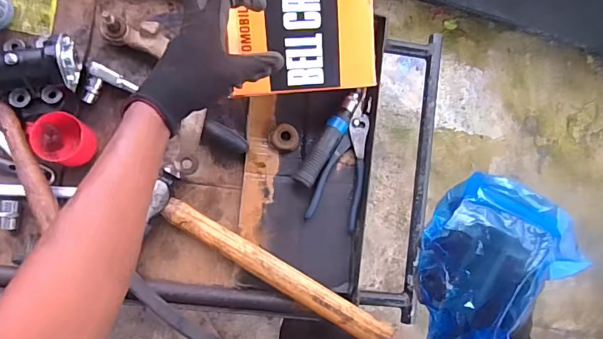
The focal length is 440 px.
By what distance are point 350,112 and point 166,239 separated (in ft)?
1.05

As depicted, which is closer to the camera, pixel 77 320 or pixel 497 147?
pixel 77 320

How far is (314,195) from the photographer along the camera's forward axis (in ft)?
2.09

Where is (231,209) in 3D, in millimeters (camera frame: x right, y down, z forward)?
(-100, 58, 641)

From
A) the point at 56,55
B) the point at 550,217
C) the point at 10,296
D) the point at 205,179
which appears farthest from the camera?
the point at 205,179

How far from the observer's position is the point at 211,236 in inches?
23.54

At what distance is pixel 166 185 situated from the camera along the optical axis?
2.023ft

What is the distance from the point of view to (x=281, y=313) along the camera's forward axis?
1.999 feet

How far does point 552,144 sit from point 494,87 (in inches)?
11.66

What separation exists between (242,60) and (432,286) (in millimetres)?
298

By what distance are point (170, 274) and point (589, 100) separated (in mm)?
1573

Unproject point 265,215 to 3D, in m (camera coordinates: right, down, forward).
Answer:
(-0.052, 0.068, 0.643)

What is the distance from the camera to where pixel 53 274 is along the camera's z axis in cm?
31.8

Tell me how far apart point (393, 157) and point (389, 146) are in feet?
0.12

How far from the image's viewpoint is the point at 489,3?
151.6 centimetres

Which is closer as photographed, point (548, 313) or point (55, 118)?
point (55, 118)

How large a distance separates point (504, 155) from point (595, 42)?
49.9cm

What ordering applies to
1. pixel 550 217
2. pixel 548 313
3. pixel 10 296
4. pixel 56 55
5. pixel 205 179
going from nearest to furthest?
pixel 10 296 < pixel 550 217 < pixel 56 55 < pixel 205 179 < pixel 548 313

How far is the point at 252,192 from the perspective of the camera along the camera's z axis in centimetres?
63.9

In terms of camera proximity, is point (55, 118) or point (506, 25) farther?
point (506, 25)

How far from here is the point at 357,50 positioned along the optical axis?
22.66 inches

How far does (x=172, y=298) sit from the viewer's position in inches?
23.18

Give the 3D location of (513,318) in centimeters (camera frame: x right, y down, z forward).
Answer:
(19.3, 13.5, 38.4)
